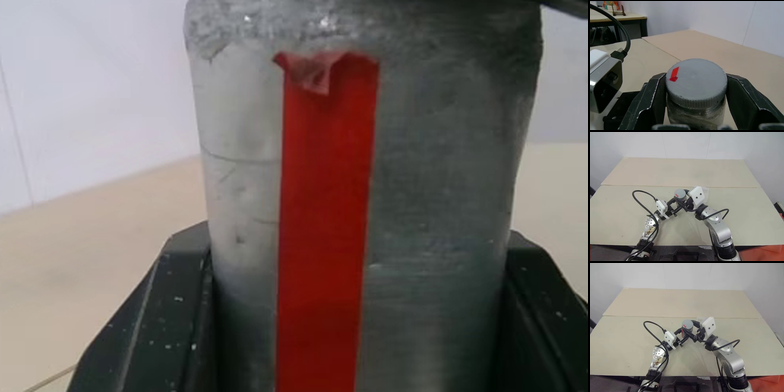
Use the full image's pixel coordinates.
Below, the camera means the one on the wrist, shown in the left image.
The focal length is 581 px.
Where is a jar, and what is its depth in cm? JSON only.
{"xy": [363, 214], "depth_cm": 6.1}
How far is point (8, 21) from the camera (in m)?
0.581
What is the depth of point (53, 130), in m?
0.628
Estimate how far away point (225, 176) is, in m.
0.066
